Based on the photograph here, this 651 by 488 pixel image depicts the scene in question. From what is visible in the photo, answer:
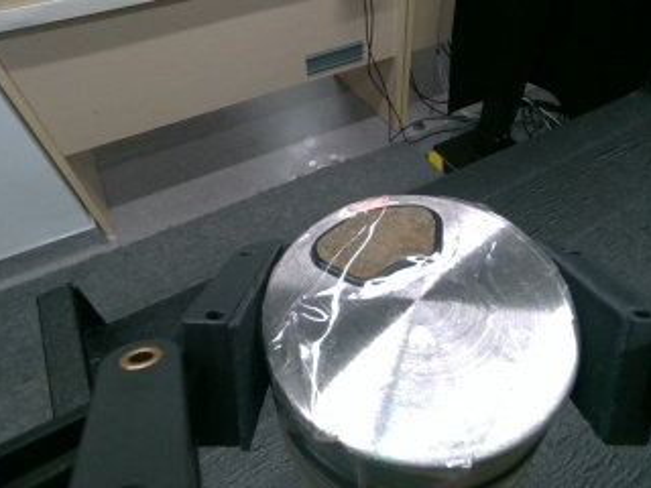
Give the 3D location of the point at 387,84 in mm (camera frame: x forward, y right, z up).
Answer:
(1862, 265, 679)

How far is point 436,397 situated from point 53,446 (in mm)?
58

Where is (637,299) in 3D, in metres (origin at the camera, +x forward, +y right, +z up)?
(0.074, 0.056, -0.010)

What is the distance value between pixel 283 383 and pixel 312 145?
1.942 m

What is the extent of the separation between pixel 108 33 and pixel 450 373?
1464 mm

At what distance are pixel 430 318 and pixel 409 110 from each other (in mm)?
2053

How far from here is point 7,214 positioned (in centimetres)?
143.7

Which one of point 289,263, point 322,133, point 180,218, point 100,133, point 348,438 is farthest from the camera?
point 322,133

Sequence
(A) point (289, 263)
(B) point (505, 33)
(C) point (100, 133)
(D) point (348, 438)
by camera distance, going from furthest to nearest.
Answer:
(C) point (100, 133), (B) point (505, 33), (A) point (289, 263), (D) point (348, 438)

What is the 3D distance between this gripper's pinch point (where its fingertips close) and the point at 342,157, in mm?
1821

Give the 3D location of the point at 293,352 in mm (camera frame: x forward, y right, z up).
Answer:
(75, -5, -18)

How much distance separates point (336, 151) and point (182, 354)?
1900mm

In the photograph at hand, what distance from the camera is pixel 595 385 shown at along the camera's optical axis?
0.254ft

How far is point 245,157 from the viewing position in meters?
1.923

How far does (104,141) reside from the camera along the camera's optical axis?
1.462 metres

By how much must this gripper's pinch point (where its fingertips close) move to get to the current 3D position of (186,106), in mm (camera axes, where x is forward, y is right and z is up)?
(1389, -478, 463)

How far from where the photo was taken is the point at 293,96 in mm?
2200

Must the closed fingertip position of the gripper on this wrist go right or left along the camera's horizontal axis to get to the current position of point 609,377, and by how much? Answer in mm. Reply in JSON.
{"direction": "right", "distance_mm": 31}

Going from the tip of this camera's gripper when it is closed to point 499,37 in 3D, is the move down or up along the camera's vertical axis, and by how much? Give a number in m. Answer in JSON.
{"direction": "up", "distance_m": 0.606}

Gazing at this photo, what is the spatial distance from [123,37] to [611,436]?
148.4 centimetres

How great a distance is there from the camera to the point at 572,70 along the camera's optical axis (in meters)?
1.262

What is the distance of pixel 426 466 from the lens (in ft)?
0.201

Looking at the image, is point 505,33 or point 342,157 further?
point 342,157

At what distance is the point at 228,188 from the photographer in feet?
5.912

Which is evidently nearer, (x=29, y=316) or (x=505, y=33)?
(x=505, y=33)

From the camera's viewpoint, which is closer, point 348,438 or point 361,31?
point 348,438

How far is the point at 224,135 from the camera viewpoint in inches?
79.76
